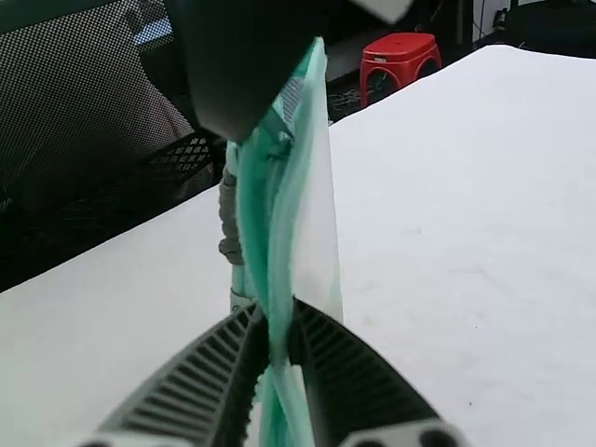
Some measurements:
**Question:** Is the point at (331, 344) nearer than 19 centimeters to the camera or not? Return a boolean.
**Answer:** True

**Question:** Distance of the point at (294, 235) from the lens, in cm?
**Answer:** Approximately 12.6 centimeters.

**Question:** Compare the depth of the point at (250, 250) and the point at (387, 274). Which is farther?
**Answer:** The point at (387, 274), I'd say.

**Question:** Which one is closer to the lens, the point at (433, 184) or the point at (106, 372), in this image?
**Answer:** The closer one is the point at (106, 372).

**Question:** Work out how far the point at (209, 238) is from the camera's viewpoint. In cm, please.
**Answer:** Around 42.3 centimeters.

**Question:** Please determine how far apart the point at (250, 250) and the point at (433, 184) are. In cm, please.
**Answer:** 33.7 centimeters

